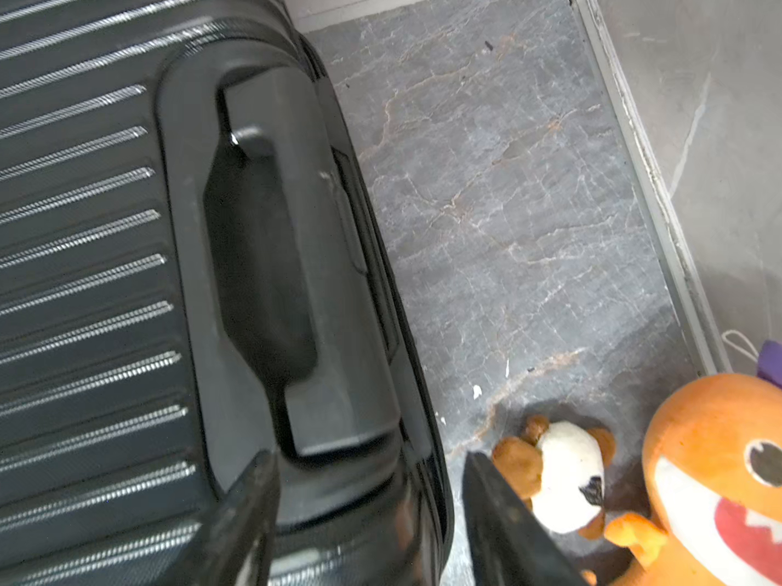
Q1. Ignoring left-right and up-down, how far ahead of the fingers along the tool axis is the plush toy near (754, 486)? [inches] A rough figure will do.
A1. Roughly 3 inches.

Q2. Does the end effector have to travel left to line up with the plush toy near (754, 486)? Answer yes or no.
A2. No.

